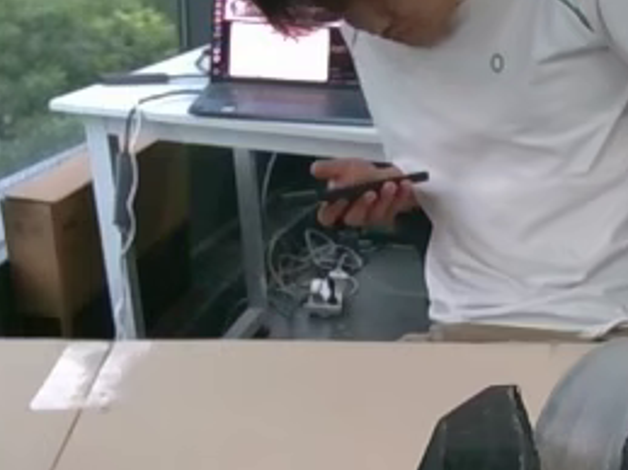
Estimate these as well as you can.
**Question:** Point (529, 117) — depth (millimeters)? Reply in plain English.
**Answer:** The camera is 998 mm from point (529, 117).

**Question:** Point (587, 330) — depth (millimeters)? Reply in plain English.
**Answer:** The camera is 1032 mm from point (587, 330).

**Question:** Point (442, 328) — depth (millimeters)? Reply in plain English.
**Answer:** The camera is 1096 mm from point (442, 328).

**Question:** Point (430, 98) — depth (millimeters)? Reply in plain English.
**Answer:** The camera is 1034 mm from point (430, 98).

**Question:** Point (597, 100) — depth (millimeters)? Reply in plain English.
**Answer:** The camera is 984 mm from point (597, 100).

**Question:** Point (444, 277) — depth (millimeters)? Reply in plain English.
**Answer:** The camera is 1094 mm from point (444, 277).

